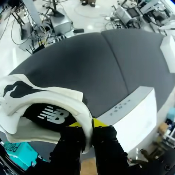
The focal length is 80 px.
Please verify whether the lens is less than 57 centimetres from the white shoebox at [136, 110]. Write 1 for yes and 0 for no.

1

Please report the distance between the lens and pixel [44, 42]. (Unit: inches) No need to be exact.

~32 inches.

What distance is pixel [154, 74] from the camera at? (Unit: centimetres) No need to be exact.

~39 centimetres.

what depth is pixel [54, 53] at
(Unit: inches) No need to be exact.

~12 inches.

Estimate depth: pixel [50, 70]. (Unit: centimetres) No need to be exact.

~29 centimetres.

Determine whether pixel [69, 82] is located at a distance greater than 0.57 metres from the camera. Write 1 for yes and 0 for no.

0

